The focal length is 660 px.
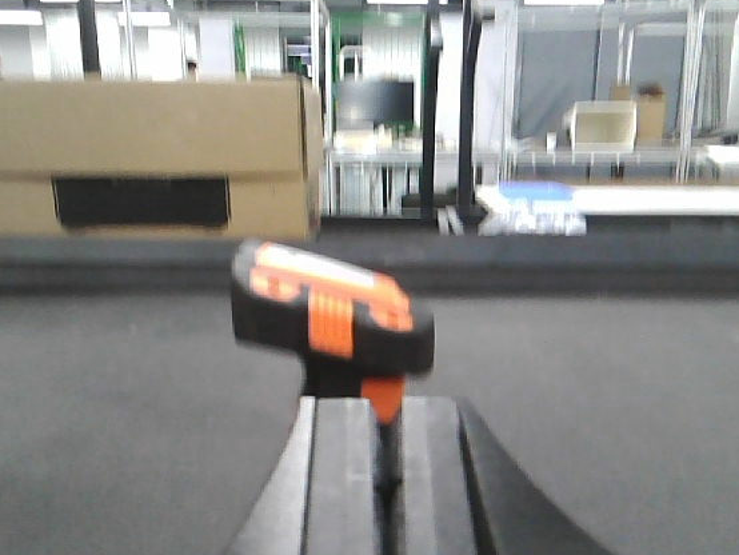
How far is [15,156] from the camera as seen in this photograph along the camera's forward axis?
933 mm

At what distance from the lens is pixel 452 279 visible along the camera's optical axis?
3.056 feet

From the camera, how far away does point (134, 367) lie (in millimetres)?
677

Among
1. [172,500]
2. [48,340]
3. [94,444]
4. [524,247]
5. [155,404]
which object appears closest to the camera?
[172,500]

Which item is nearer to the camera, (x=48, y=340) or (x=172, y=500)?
(x=172, y=500)

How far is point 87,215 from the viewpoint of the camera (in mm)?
964

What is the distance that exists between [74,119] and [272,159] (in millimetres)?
273

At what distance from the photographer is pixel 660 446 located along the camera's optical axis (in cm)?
50.9

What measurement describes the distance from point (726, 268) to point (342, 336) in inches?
31.14

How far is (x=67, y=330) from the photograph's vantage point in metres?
0.796

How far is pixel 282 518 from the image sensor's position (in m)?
0.083

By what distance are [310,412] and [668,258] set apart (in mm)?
915

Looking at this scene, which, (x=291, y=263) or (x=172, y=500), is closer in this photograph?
(x=291, y=263)

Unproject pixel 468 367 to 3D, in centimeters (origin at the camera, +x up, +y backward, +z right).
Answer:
(-9.1, -66.9, 10.1)

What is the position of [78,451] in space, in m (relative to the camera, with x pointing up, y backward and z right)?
(-0.132, -0.513, -0.221)

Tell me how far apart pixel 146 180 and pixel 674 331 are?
724 mm

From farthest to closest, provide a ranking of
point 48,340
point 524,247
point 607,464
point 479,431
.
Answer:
point 524,247 → point 48,340 → point 607,464 → point 479,431

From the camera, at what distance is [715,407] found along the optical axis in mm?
571

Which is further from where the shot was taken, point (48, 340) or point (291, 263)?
point (48, 340)

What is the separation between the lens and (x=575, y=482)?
0.462m

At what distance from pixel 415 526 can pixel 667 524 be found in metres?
0.396

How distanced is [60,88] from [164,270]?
0.918ft

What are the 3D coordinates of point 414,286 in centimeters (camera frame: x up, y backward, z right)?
(-1.3, -93.6, 6.4)
